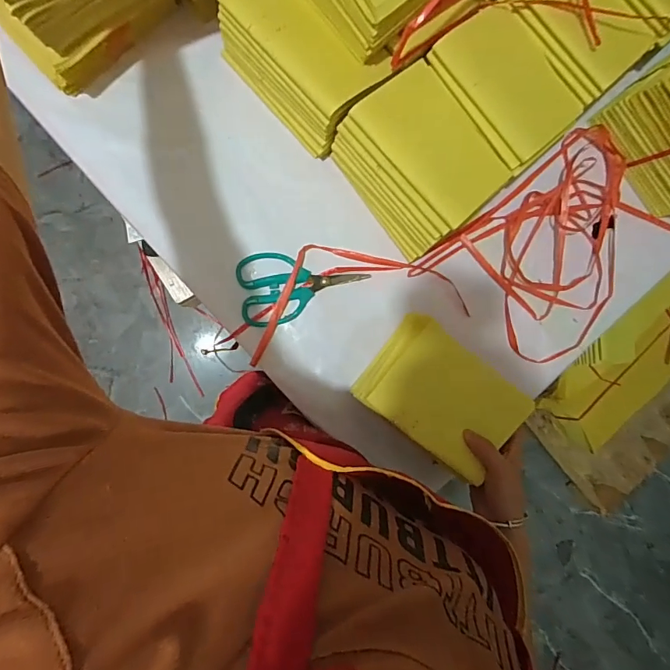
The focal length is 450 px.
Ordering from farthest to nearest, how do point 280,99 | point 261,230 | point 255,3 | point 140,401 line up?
point 140,401
point 261,230
point 280,99
point 255,3

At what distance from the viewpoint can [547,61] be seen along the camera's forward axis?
0.51 meters

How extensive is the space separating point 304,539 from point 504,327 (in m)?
0.44

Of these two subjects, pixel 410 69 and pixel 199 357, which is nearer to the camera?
pixel 410 69

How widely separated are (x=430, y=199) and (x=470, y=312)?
0.17 m

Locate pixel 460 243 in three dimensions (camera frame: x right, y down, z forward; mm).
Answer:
(158, -115, 565)

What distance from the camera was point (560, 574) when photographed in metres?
1.65

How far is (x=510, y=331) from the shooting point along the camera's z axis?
0.58 meters

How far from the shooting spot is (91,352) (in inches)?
54.29

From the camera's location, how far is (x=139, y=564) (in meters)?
0.15

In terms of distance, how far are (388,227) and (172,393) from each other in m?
1.07

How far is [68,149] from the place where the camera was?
0.51 m

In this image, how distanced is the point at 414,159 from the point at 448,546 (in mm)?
365

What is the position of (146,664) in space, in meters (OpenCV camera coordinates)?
(-0.060, 0.106, 0.144)

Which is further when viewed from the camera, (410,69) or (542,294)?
(542,294)

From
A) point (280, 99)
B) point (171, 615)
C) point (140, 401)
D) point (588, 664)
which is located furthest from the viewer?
point (588, 664)

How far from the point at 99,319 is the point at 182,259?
1.02 m

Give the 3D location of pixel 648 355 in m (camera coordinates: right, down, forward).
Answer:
(0.912, 0.060, 1.305)

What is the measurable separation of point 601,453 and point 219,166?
148.1cm

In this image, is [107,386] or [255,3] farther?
[107,386]

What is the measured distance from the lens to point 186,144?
52.4 cm

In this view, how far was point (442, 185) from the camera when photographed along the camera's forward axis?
46.7 centimetres

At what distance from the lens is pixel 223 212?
1.751 feet
